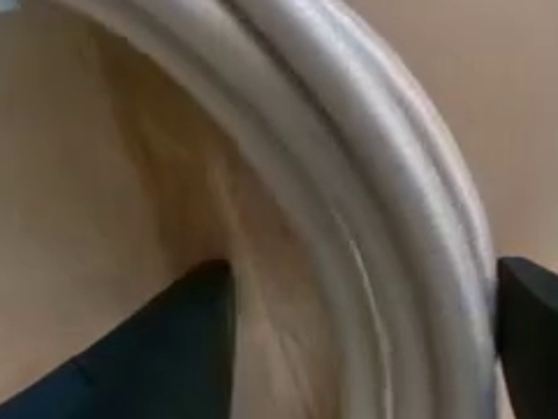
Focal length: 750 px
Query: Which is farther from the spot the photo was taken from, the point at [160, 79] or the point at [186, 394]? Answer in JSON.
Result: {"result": "point at [160, 79]"}
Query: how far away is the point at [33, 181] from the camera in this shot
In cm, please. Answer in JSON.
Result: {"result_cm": 11}
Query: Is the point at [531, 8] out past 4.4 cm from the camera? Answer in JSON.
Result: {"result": true}
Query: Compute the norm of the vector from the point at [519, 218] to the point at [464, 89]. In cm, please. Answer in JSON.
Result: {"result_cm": 2}
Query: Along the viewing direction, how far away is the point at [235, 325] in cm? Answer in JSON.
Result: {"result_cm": 10}
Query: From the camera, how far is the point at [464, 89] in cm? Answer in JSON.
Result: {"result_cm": 10}
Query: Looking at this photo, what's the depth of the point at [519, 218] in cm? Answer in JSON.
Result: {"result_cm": 11}
